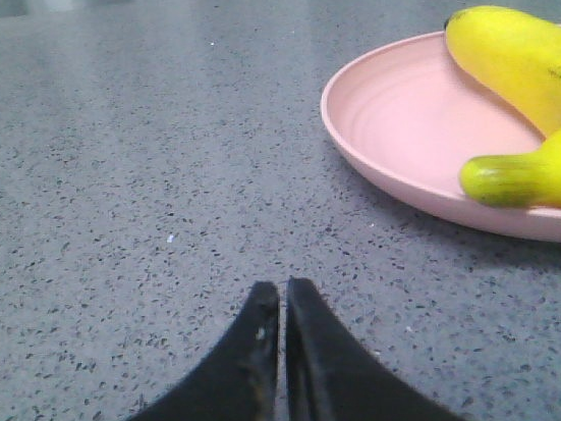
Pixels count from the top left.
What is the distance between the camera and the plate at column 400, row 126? Estimated at 27.6 centimetres.
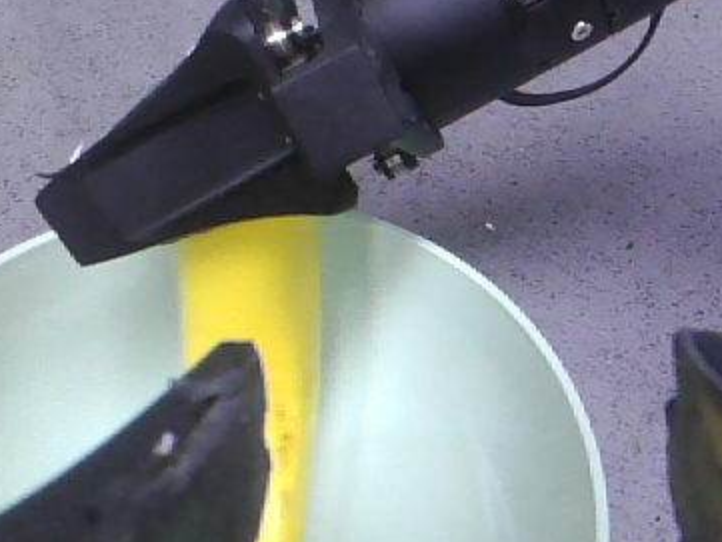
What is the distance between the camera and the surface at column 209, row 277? Estimated at 29.3 centimetres.
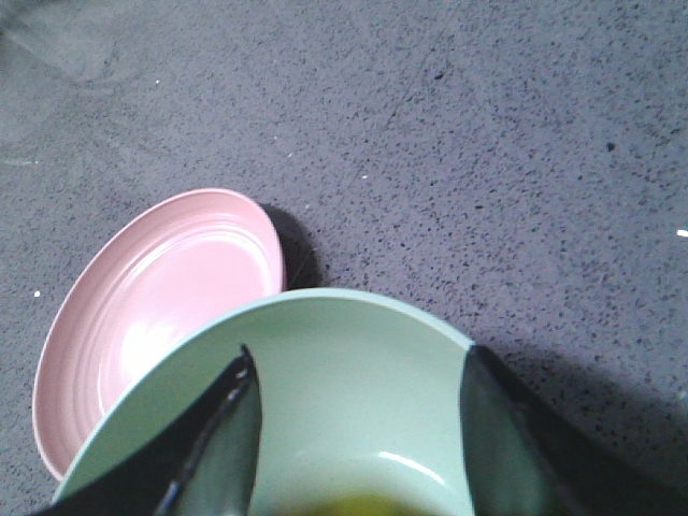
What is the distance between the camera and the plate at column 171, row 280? Estimated at 37.0 centimetres.
